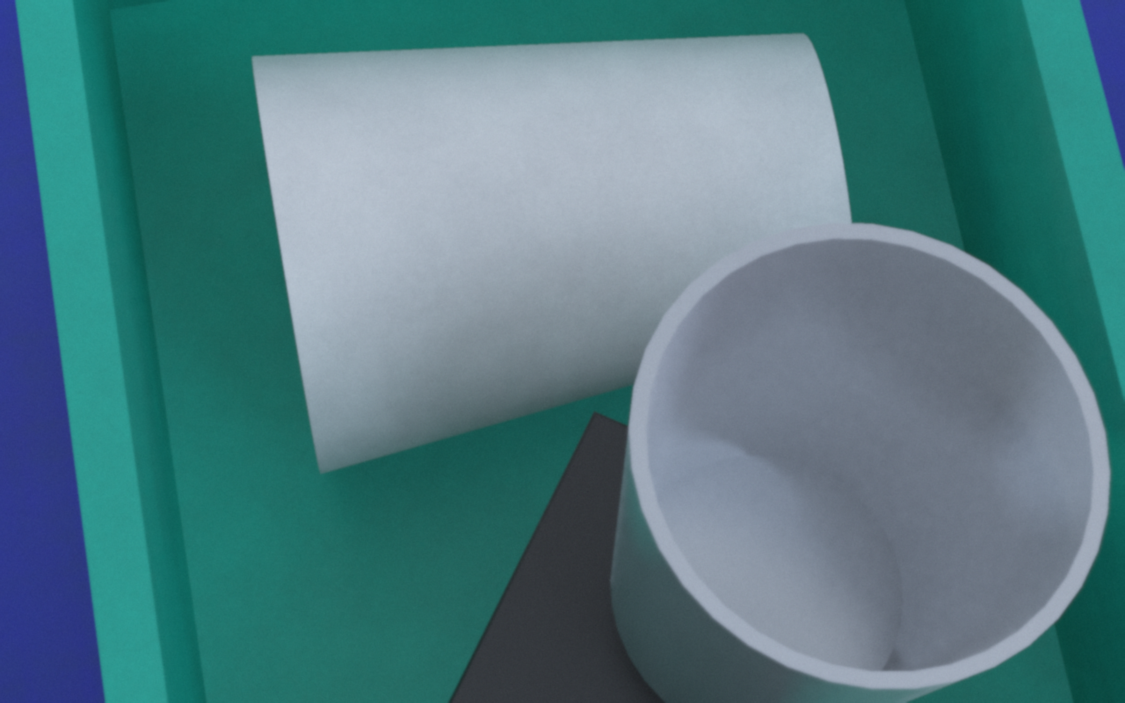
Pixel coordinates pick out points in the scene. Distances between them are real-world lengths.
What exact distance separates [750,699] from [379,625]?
13.8 centimetres

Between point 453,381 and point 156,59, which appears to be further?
point 156,59

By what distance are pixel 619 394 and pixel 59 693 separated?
0.14 meters

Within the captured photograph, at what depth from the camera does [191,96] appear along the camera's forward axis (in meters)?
0.81

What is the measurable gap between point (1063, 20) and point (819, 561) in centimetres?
11.4

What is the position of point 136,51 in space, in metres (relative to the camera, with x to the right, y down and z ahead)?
(-0.097, -0.068, 0.819)

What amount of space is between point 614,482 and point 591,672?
40 mm

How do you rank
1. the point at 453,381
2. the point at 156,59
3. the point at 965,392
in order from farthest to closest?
1. the point at 156,59
2. the point at 453,381
3. the point at 965,392

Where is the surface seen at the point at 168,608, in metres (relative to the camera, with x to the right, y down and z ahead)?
(-0.074, 0.048, 0.680)

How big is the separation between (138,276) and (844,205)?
151mm

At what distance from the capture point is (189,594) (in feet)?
2.49

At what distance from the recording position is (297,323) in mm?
708

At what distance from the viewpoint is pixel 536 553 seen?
71.0cm

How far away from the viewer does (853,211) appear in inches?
31.54

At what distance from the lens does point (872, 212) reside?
0.80 m

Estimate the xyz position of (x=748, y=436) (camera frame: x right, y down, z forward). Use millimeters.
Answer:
(36, 16, 700)

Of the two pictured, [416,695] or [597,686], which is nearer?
[597,686]

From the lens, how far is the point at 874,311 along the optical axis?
661 millimetres

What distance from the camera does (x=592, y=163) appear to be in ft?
2.35

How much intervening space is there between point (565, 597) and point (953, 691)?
0.10m

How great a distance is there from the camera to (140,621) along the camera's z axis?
641 millimetres

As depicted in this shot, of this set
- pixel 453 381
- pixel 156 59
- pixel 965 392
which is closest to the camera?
pixel 965 392
